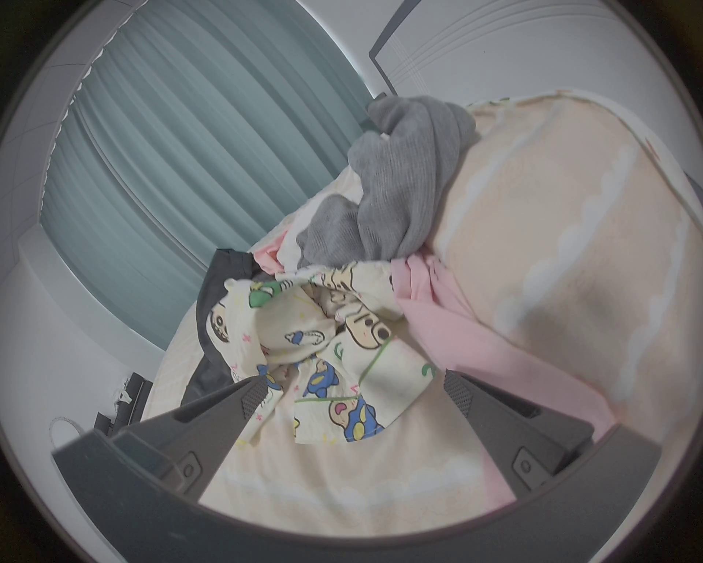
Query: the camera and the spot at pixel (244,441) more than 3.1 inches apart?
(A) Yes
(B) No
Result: A
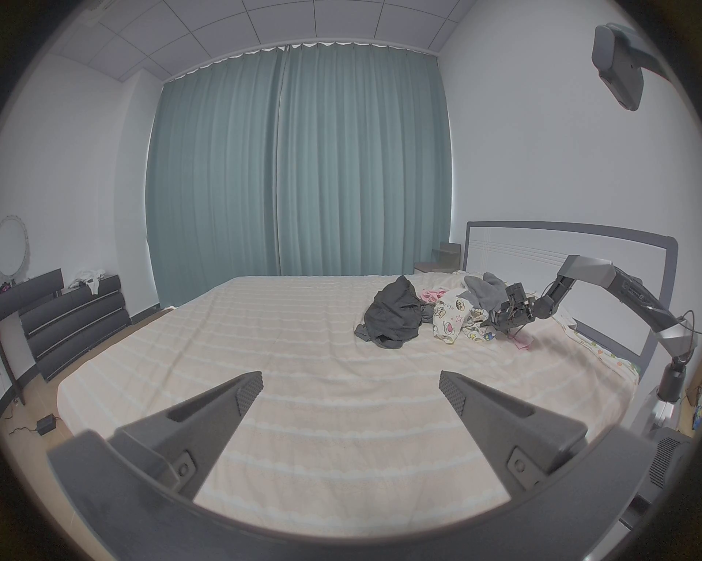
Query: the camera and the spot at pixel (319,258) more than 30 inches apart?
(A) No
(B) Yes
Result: B
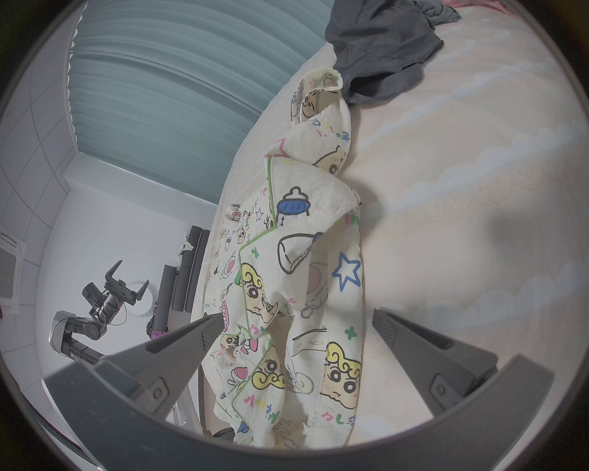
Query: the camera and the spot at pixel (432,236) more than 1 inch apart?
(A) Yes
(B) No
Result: A
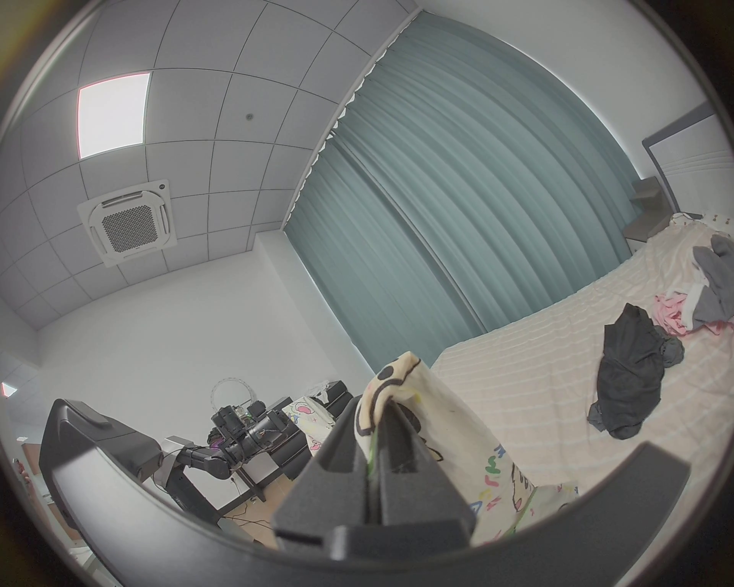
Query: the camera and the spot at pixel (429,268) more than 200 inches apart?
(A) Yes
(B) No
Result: B
